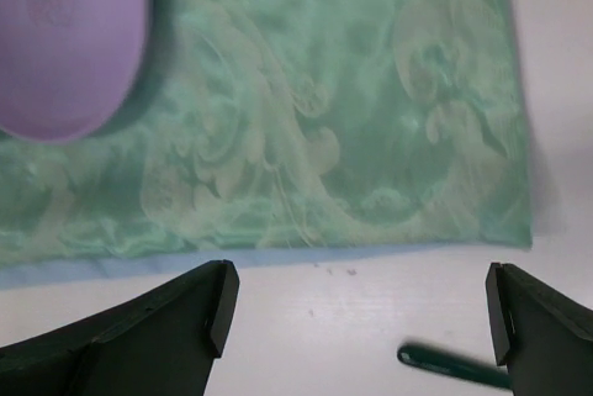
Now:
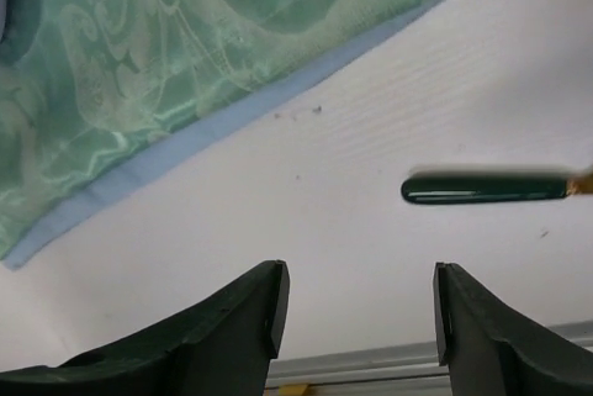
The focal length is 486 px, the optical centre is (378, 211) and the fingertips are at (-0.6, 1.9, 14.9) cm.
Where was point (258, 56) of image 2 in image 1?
[331, 227]
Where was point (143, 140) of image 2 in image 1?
[192, 244]
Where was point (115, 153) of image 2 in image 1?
[157, 244]
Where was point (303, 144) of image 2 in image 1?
[329, 292]
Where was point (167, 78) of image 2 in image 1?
[243, 212]
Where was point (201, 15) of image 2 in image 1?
[295, 182]
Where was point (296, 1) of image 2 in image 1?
[379, 206]
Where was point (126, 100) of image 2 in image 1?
[196, 213]
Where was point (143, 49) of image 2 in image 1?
[230, 183]
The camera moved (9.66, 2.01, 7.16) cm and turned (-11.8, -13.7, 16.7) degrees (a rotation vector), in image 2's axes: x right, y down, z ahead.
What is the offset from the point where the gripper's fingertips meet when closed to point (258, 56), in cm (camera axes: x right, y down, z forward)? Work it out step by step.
In image 1: (331, 227)
Lens distortion: small
Corrected for the turn = (331, 227) rotated by (11.8, 13.7, -16.7) degrees = (439, 123)
Shift in x = 439 - 258 = 181 px
Pixels from centre = 439 - 378 = 61 px
Depth = (focal length * move right - pixels from centre * move ahead) / shift = (486 * 9.66 - 61 * 7.16) / 181 = (4694.76 - 436.76) / 181 = 4258 / 181 = 23.5 cm
Right of the camera = (x - centre x) * depth / focal length = (258 - 378) * 23.5 / 486 = -5.8 cm
Down from the camera = (y - centre y) * depth / focal length = (56 - 211) * 23.5 / 486 = -7.5 cm
Offset = (right, down, depth) - fingertips = (-5.8, -7.5, 23.5) - (-0.6, 1.9, 14.9) = (-5.2, -9.4, 8.6) cm
If I closed now, would that point be between the fingertips? no
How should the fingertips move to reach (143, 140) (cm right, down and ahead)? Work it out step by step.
In image 1: (192, 244)
Lens distortion: small
Corrected for the turn = (192, 244) rotated by (11.8, 13.7, -16.7) degrees = (317, 178)
Shift in x = 317 - 143 = 174 px
Pixels from centre = 317 - 378 = -61 px
Depth = (focal length * move right - pixels from centre * move ahead) / shift = (486 * 9.66 - (-61) * 7.16) / 174 = (4694.76 - (-436.76)) / 174 = 5131.52 / 174 = 29.5 cm
Right of the camera ≈ -14.4 cm
Down from the camera ≈ -4.4 cm
Offset = (right, down, depth) - fingertips = (-14.4, -4.4, 29.5) - (-0.6, 1.9, 14.9) = (-13.8, -6.3, 14.6) cm
If I closed now, would that point be between the fingertips? no
